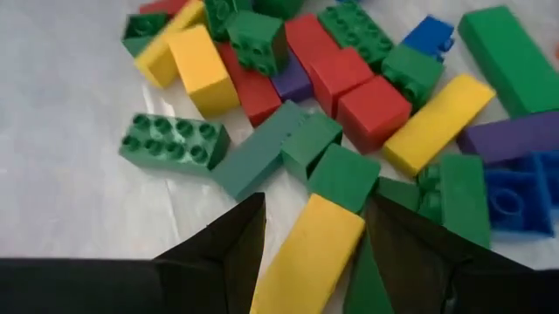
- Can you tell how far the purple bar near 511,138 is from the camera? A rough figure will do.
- 16cm
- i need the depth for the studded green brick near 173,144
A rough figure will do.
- 18cm
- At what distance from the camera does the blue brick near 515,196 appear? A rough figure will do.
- 14cm
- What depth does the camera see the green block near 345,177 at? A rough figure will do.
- 14cm
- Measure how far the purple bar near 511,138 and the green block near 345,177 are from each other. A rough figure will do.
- 10cm
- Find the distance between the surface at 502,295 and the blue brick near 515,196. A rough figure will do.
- 12cm
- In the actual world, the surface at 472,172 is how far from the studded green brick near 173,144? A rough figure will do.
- 17cm
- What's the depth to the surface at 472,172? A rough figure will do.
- 14cm
